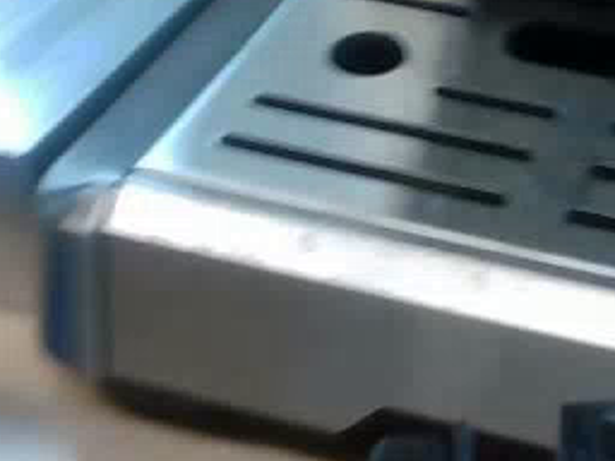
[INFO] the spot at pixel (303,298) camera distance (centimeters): 29.3
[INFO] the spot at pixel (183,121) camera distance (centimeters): 32.9
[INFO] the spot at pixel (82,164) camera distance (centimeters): 32.7
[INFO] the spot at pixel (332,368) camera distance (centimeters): 29.8
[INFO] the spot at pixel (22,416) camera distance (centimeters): 34.3
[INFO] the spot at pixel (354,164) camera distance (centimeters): 31.0
